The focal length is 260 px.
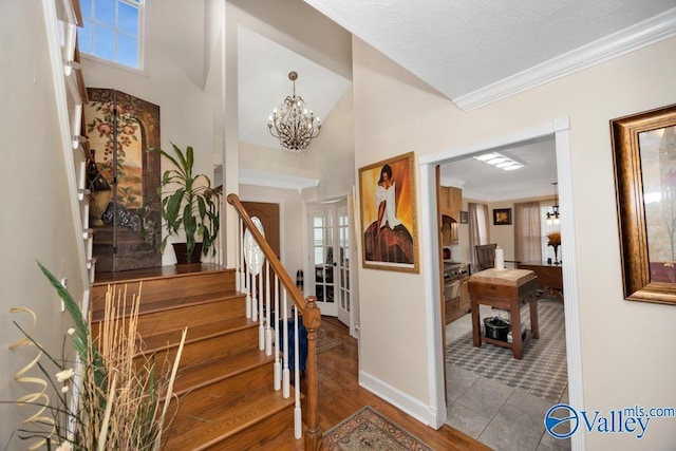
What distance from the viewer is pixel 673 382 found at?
1.17 m

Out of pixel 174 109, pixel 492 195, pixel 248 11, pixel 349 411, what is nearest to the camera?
pixel 349 411

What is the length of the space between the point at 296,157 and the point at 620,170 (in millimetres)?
4274

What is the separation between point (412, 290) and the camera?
2207 millimetres

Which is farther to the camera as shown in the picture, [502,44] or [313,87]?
[313,87]

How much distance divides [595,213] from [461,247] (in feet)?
15.5

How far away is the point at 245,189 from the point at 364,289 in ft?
10.0

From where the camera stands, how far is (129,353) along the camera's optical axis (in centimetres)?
74

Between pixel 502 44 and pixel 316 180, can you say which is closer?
pixel 502 44

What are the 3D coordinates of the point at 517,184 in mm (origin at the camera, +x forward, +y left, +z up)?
(5766, -3972, 914)

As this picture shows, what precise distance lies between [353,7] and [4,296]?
5.06 ft

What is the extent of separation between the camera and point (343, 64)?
342 centimetres

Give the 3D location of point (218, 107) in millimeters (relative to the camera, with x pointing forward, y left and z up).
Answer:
(3010, 1388, 1370)

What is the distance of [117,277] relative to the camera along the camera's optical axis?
7.30 ft

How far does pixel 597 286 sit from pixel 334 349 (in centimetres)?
278

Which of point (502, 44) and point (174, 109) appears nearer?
point (502, 44)

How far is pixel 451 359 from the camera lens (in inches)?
121

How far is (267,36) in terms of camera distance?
283 centimetres

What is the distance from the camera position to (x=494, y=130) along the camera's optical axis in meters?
1.73

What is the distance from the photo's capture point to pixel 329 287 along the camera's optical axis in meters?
4.68

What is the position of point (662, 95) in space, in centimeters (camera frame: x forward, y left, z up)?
(120, -150, 60)

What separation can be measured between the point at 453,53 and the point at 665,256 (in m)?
1.39

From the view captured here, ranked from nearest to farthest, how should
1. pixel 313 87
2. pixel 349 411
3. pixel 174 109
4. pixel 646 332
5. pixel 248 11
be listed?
pixel 646 332 → pixel 349 411 → pixel 248 11 → pixel 174 109 → pixel 313 87
